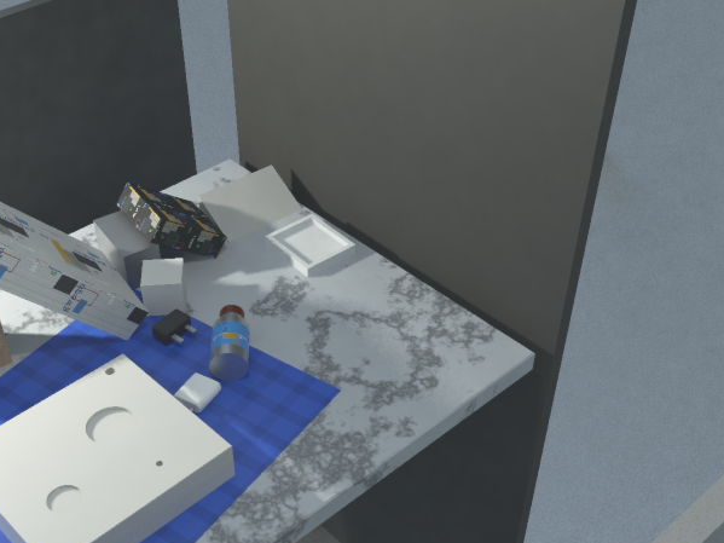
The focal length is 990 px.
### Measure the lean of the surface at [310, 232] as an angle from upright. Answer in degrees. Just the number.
90

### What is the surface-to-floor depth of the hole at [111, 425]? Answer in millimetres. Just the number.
5

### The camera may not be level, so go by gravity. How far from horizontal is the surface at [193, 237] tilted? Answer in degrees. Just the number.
90

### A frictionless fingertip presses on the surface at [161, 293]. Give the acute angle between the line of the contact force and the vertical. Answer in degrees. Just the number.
90

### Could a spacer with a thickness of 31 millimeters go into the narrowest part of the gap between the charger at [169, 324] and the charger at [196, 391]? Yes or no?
yes

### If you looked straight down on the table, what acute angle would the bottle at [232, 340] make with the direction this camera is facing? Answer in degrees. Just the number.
4

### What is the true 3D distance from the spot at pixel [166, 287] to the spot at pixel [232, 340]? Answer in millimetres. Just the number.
128

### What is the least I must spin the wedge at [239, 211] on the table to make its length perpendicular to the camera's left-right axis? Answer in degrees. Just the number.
50

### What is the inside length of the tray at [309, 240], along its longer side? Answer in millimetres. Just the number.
79

